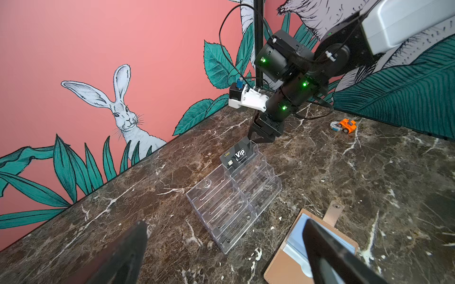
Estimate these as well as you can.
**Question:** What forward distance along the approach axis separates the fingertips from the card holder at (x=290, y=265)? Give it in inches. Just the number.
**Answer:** 3.8

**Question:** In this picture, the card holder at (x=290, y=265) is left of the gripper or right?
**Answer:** right

